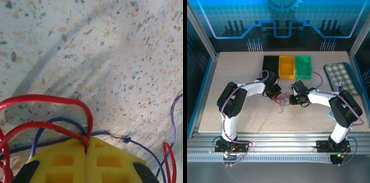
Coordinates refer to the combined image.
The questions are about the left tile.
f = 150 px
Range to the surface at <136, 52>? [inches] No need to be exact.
Around 3 in.
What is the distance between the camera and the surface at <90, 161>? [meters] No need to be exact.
That's 0.06 m.
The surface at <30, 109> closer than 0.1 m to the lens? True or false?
True
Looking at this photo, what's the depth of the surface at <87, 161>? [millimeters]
It's roughly 64 mm from the lens.
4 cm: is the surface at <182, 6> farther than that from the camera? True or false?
True
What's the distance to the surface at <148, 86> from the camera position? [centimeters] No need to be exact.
Maybe 10 cm.
